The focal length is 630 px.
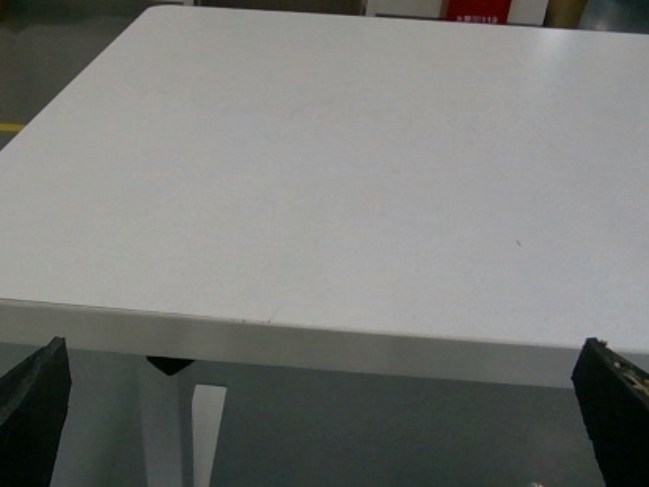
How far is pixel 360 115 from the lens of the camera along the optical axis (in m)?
0.53

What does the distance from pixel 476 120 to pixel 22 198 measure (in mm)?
365

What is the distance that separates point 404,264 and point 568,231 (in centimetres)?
11.4

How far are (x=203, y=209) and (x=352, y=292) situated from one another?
0.11m

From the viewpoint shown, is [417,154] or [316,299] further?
[417,154]

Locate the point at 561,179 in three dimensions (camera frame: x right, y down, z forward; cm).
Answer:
(16.3, -4.4, 45.0)

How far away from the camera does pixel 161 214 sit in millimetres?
357

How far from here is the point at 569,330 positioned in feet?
0.99

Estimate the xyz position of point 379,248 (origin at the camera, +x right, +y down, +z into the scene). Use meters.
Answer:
(0.029, 0.003, 0.347)

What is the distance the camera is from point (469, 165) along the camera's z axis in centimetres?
45.7

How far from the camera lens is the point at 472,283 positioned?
0.33 meters

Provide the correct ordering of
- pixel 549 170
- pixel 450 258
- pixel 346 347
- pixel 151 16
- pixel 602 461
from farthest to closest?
pixel 151 16 → pixel 549 170 → pixel 450 258 → pixel 346 347 → pixel 602 461

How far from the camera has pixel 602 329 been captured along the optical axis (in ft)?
1.00

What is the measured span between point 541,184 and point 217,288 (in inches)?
9.80

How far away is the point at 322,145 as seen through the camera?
46.6 cm

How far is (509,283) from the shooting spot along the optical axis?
331 millimetres

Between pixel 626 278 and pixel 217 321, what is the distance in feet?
0.71

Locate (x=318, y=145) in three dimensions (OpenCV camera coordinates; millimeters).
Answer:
(-5, -72, 465)

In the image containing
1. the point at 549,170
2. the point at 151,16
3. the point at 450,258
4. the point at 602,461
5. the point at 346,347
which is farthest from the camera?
the point at 151,16

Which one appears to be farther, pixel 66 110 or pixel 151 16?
pixel 151 16

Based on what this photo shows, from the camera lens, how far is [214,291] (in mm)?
297

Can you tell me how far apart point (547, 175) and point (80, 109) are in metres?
0.36
